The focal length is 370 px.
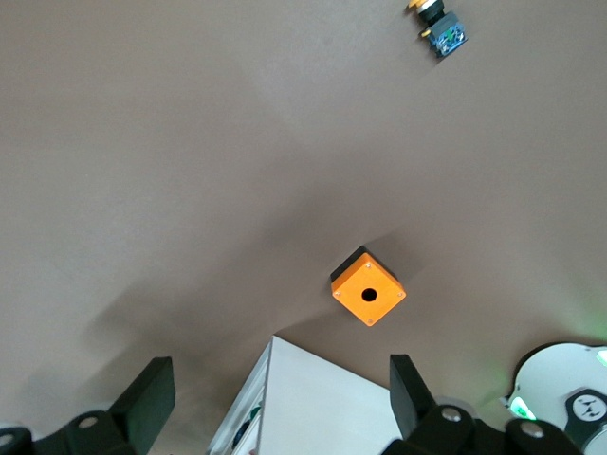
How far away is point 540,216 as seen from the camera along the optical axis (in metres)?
0.537

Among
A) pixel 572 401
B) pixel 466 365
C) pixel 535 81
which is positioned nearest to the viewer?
pixel 535 81

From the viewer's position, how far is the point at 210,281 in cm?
57.7

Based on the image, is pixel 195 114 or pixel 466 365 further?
pixel 466 365

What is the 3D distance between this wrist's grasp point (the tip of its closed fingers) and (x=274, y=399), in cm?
34.2

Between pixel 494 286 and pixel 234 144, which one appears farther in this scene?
pixel 494 286

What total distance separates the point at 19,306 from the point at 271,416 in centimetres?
46.6

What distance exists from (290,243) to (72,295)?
365mm

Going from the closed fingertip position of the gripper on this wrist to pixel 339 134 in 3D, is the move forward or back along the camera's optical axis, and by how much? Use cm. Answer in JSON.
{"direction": "forward", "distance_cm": 33.9}

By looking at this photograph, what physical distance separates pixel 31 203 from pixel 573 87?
2.545ft

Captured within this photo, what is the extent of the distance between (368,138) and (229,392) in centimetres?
49.0

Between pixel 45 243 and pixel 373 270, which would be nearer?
pixel 373 270

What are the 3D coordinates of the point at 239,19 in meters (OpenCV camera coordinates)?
(-0.083, -0.264, 0.459)

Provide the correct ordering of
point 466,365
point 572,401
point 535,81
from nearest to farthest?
point 535,81 → point 572,401 → point 466,365

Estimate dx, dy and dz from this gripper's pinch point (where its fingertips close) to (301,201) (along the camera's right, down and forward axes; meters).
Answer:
(0.004, -0.100, 0.370)

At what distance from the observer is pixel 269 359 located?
537 millimetres

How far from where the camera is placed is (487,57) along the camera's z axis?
1.539 ft

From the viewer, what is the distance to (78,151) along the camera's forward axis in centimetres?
51.4

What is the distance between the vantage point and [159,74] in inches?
18.92

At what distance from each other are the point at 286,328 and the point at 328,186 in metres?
0.245

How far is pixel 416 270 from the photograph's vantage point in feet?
1.860

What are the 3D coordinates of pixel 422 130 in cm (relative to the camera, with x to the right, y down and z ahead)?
(15.9, -13.5, 50.0)

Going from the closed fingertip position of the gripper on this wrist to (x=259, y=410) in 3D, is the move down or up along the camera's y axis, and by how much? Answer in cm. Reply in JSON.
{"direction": "down", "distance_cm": 20.0}

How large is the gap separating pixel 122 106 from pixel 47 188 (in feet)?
0.561

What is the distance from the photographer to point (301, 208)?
537 mm

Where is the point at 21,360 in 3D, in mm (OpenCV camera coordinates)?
(-491, 227, 627)

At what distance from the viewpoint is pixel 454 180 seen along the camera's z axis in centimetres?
52.1
